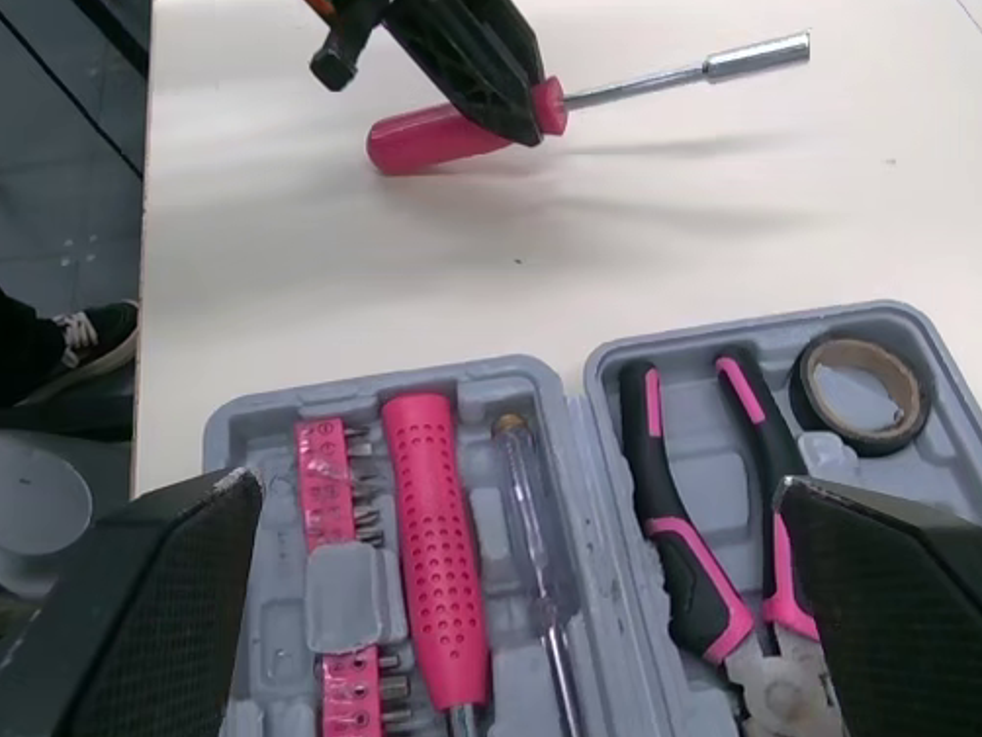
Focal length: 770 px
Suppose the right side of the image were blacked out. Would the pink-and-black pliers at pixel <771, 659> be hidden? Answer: yes
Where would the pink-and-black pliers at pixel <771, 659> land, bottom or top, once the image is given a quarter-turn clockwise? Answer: bottom
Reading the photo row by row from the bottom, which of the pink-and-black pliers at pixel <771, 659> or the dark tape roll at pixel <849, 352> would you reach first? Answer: the pink-and-black pliers
